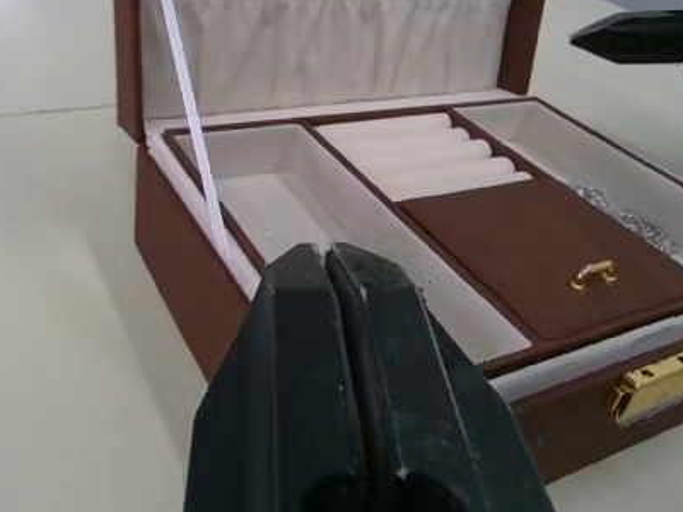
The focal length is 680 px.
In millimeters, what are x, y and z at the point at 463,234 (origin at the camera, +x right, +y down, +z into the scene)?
(42, -8, 244)

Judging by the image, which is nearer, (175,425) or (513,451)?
(513,451)

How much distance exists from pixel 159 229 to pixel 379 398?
21.3 cm

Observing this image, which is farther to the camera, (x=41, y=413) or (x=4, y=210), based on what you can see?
(x=4, y=210)

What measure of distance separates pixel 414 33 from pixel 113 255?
18.6cm

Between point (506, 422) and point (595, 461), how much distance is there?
20.0 cm

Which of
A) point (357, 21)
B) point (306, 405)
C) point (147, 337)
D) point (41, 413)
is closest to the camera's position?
point (306, 405)

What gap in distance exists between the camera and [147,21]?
10.36 inches

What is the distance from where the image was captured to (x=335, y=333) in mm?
72

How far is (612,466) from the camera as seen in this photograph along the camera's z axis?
25.2 centimetres

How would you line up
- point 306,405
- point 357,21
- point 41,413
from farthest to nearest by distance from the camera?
point 357,21 → point 41,413 → point 306,405

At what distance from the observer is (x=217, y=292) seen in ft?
0.72

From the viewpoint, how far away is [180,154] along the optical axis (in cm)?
25.2

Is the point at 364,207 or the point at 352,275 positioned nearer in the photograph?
the point at 352,275

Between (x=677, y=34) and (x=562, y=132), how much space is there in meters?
0.10

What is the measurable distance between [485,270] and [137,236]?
0.15 metres

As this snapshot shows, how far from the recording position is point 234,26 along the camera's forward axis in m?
0.29

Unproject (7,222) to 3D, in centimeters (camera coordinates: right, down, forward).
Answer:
(-15.2, -1.5, 29.2)

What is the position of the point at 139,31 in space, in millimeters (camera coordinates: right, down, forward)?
(-80, -88, 253)

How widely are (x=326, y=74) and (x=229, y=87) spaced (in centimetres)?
5.2

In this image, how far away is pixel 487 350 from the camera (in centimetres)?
21.5

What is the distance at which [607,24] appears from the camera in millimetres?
410

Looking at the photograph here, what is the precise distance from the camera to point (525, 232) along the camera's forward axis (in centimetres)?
25.2
